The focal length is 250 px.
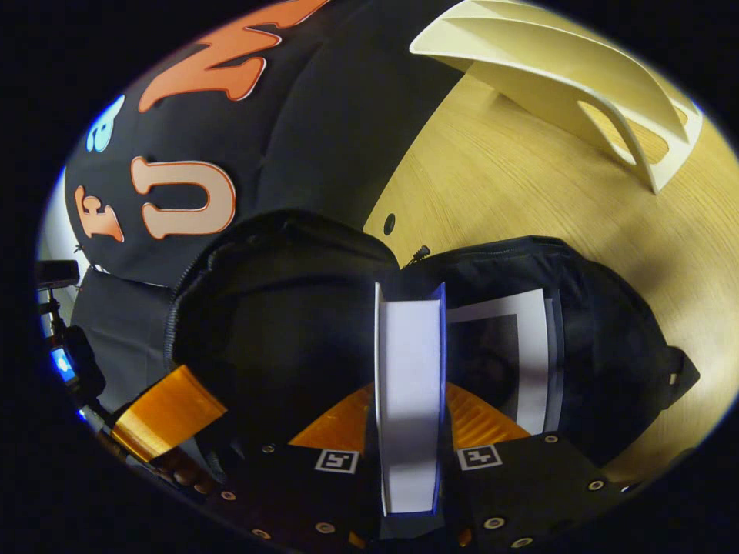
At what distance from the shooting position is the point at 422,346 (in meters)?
0.115

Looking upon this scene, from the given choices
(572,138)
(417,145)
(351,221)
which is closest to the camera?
(572,138)

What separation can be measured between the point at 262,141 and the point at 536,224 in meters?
0.521

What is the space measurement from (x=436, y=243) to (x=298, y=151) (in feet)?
1.234

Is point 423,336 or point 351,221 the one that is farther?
point 351,221

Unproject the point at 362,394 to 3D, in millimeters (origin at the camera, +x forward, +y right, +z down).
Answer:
(125, -5, 75)

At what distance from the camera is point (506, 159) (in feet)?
0.812

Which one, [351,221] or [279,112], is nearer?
[279,112]

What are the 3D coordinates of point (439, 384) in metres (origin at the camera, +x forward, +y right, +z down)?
(0.107, 0.033, 0.060)

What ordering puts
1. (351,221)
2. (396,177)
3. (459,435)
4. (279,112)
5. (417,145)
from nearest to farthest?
(459,435) → (279,112) → (417,145) → (396,177) → (351,221)

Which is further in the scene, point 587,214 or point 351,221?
point 351,221

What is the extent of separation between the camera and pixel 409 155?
0.513 meters

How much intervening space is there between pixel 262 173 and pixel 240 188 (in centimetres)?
7.4

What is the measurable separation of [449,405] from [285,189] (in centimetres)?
60.6

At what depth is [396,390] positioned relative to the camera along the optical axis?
0.108 metres

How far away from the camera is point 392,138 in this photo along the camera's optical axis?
1.586 feet

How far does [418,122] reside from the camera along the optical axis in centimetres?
44.7

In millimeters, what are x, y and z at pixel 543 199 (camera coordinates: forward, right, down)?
(203, 182, -97)

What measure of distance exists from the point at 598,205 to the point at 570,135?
0.331 feet

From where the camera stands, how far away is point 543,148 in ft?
0.626

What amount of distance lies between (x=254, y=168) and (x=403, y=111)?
35.6cm

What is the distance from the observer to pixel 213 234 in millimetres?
615

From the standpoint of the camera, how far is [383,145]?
19.62 inches
